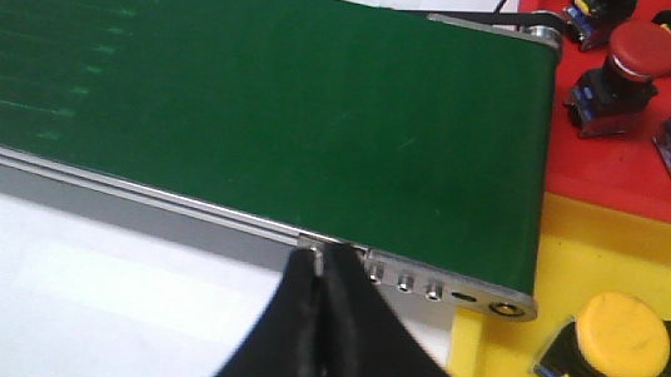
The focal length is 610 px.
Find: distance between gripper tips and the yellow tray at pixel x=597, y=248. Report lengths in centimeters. approx 29.7 cm
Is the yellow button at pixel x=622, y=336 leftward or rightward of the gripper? Pretty sure it's right.
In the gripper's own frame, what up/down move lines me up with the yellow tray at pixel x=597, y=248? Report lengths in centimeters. The up/down move of the end effector in its own frame that lines it up with the yellow tray at pixel x=597, y=248 is 12.3 cm down.
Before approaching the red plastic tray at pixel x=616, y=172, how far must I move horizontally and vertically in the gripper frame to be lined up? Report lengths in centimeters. It's 18.4 cm to the right and 9.2 cm down in the gripper's frame.
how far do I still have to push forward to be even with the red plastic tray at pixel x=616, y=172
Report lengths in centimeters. Roughly 25.9 cm ahead of the tips.
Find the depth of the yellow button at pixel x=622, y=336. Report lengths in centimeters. Depth: 26.1 cm.
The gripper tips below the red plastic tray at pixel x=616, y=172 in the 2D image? Yes.
